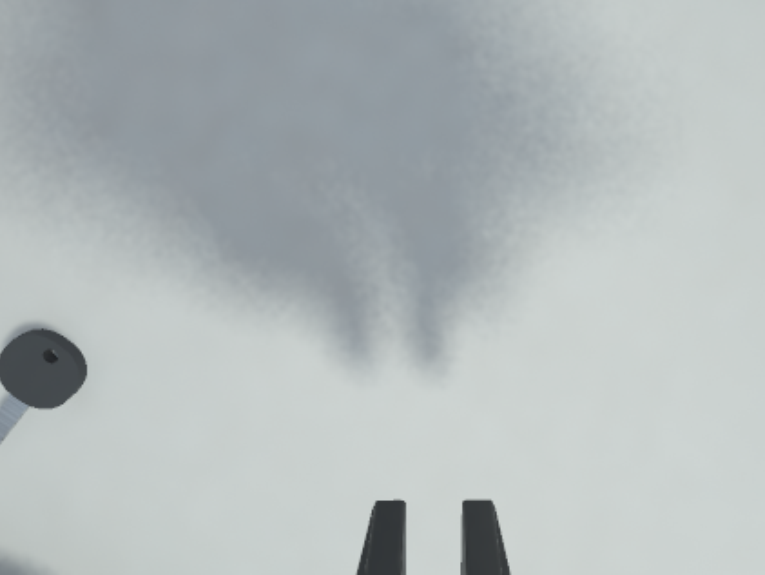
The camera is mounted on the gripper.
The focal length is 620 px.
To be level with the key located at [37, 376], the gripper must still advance 5 centimeters.
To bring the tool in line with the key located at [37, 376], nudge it left.
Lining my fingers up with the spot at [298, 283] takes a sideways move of 3 centimeters to the left.
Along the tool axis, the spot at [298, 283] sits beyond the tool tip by 5 centimeters.
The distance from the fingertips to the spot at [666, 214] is 9 centimeters.
